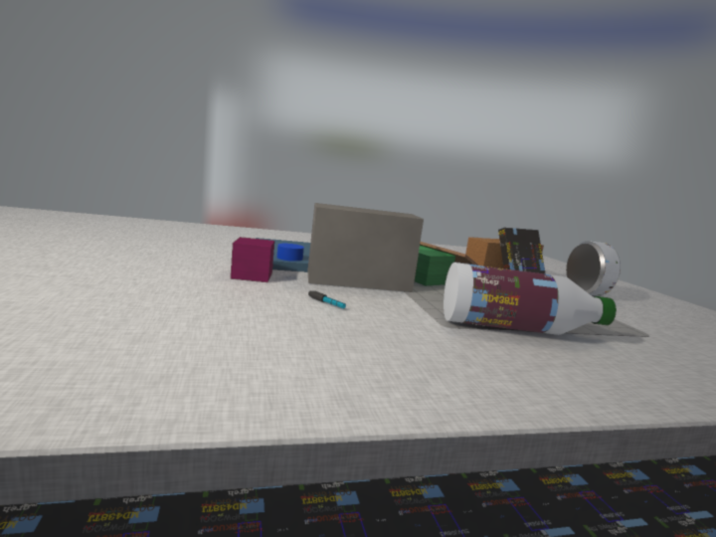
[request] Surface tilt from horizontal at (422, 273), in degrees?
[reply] 89 degrees.
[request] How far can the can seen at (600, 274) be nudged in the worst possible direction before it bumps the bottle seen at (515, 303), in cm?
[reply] 19.8cm.
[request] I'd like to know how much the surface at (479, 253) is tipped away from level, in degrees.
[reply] 90 degrees.
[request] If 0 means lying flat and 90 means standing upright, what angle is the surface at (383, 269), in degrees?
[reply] 90 degrees.
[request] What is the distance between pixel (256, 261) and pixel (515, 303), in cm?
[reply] 29.6cm.
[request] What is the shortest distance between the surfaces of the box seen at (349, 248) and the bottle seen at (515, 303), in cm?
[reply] 7.1cm.
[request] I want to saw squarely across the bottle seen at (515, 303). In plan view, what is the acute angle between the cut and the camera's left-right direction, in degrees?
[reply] 90 degrees.
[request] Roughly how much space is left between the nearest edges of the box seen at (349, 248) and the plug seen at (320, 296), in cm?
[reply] 5.3cm.
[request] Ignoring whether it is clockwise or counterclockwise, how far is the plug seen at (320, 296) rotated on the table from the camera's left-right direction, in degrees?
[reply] 40 degrees.
